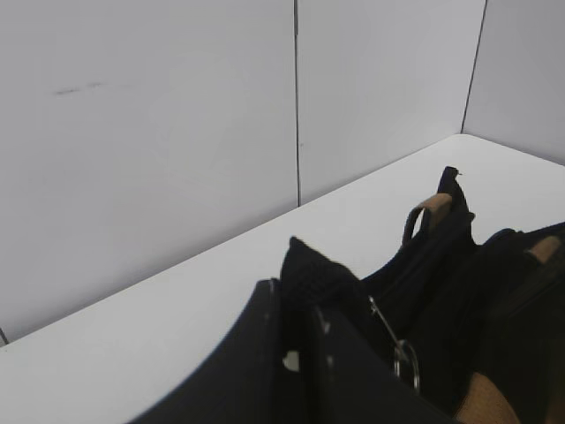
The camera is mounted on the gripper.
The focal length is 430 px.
Question: How much distance separates the camera from the point at x=164, y=170?
[A] 32.8 cm
[B] 47.9 cm
Answer: B

Question: How much distance separates the camera from the point at x=98, y=162?
[A] 87.7 cm
[B] 42.9 cm
Answer: B

Question: How much distance separates the camera from the point at x=497, y=135?
[A] 169.5 cm
[B] 79.7 cm
[C] 116.3 cm
Answer: B

